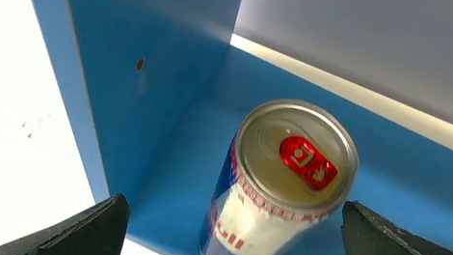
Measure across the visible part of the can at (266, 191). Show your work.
True size ≈ 4.9 cm
Edges: (220, 174), (328, 215)
Apparent size = sqrt((328 - 220)^2 + (215 - 174)^2) = 116 px
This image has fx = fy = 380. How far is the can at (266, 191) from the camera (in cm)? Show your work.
Depth = focal length * true size / apparent size = 380 * 4.9 / 116 = 16.1 cm
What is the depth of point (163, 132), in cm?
26.1
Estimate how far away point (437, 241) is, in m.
0.30
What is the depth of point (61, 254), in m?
0.10
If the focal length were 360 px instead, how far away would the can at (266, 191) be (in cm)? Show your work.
Depth = focal length * true size / apparent size = 360 * 4.9 / 116 = 15.2 cm
